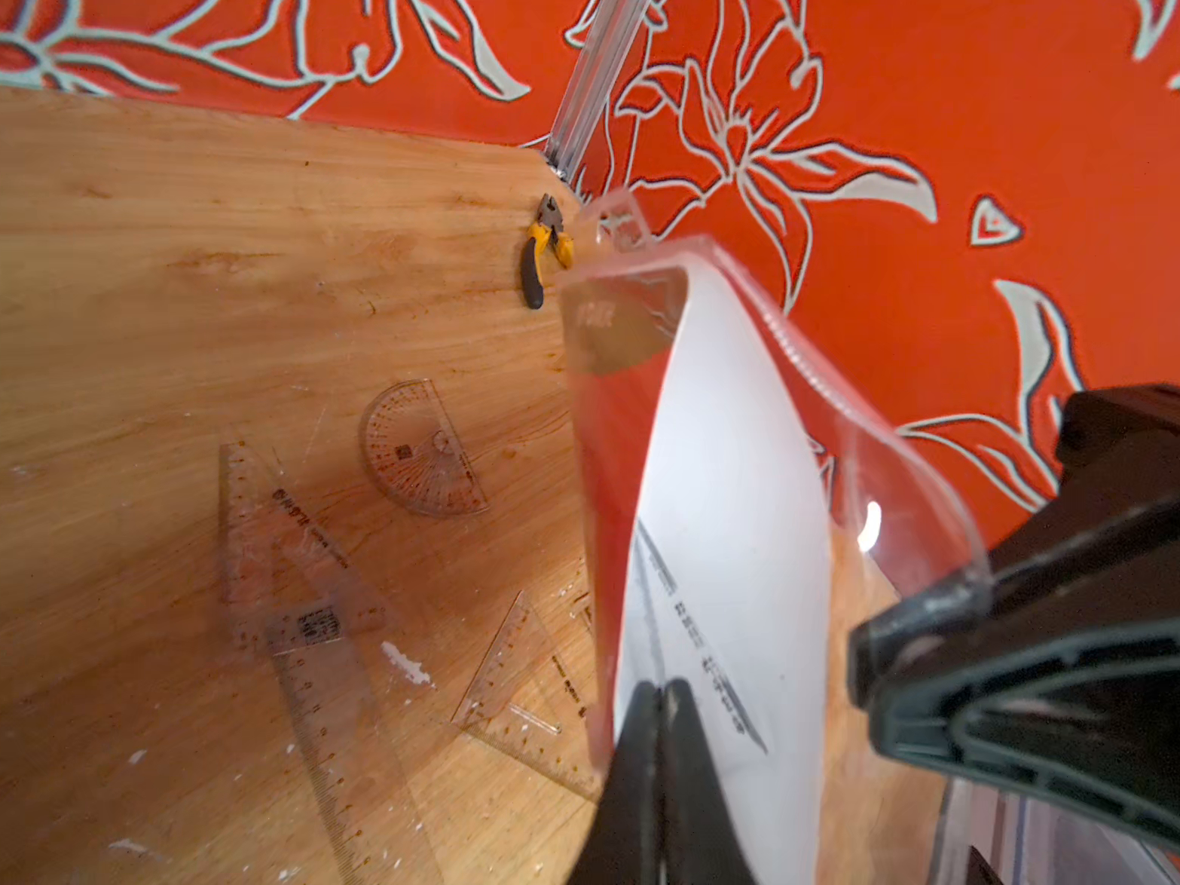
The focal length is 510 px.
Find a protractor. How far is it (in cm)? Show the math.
Position in the image: (420, 451)
Opposite edges: (385, 391), (442, 516)
Span in the image = √((442 − 385)² + (516 − 391)²) = 137 px
True span ≈ 8.8 cm
Distance = focal length × true span / span in the image = 510 × 8.8 / 137 = 32.8 cm
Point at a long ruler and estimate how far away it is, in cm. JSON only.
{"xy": [343, 764], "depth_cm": 21.4}
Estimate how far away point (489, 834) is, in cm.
22.6
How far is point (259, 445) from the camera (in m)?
0.268
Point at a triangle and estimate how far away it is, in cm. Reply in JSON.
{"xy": [273, 543], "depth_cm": 24.6}
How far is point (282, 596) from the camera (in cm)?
23.6
